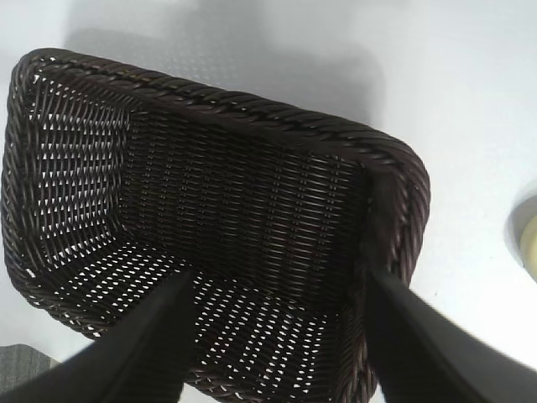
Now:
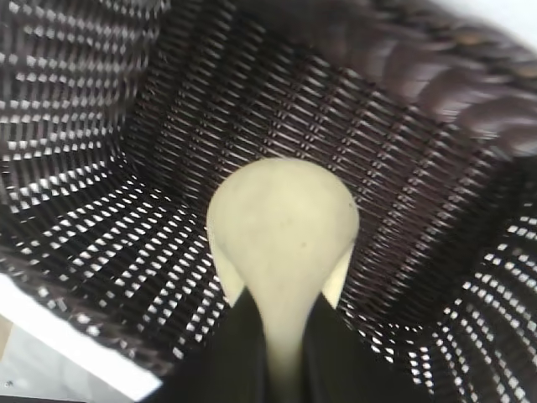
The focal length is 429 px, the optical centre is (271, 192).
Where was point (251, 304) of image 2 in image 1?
on the gripper
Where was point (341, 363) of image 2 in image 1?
on the gripper
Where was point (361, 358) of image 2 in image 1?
on the gripper
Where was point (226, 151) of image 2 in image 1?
[173, 198]
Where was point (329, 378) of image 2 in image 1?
on the gripper
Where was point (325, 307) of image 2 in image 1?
on the gripper
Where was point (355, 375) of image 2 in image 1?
on the gripper
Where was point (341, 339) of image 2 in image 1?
on the gripper
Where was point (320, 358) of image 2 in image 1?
on the gripper
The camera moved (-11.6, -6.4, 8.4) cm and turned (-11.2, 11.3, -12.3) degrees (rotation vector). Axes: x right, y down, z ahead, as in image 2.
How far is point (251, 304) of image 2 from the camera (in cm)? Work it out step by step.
Same point in image 1: it moves with the camera, so can't triangulate
Depth ~ 9.6 cm
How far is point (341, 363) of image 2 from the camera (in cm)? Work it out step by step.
Same point in image 1: it moves with the camera, so can't triangulate
Depth ~ 7.4 cm
